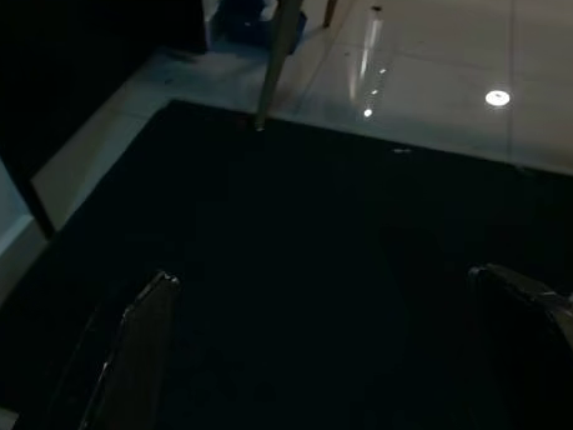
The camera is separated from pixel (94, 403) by 2.8 in.
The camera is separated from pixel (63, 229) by 43.5 in.
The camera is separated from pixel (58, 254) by 41.7 in.
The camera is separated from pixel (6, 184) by 36.9 in.
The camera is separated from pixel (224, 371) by 35.0 in.
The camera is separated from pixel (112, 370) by 3.0 in.
